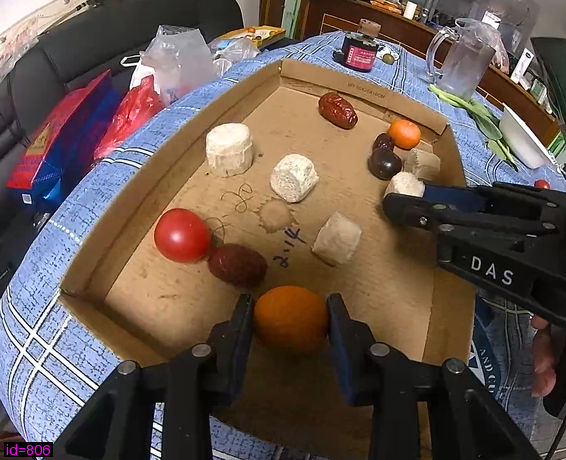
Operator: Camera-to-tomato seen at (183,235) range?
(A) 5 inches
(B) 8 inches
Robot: A
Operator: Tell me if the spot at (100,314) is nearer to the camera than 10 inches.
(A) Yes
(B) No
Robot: A
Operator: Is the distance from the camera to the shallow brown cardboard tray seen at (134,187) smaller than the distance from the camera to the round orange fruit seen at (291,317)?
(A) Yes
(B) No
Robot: B
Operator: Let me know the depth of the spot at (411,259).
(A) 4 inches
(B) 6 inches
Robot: B
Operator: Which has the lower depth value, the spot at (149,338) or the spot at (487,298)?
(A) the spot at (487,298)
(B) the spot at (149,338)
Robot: B
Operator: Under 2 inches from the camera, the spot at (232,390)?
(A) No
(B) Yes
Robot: A
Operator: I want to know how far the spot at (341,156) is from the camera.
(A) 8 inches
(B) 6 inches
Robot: A
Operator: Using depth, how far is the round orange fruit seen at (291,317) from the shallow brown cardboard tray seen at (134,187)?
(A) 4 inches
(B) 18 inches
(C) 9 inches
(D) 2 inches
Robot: A
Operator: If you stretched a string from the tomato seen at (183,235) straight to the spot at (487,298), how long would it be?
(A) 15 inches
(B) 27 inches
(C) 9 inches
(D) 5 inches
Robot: C
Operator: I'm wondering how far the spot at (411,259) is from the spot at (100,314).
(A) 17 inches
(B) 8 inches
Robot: B
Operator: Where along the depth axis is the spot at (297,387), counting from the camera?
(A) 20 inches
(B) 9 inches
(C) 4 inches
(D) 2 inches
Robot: C
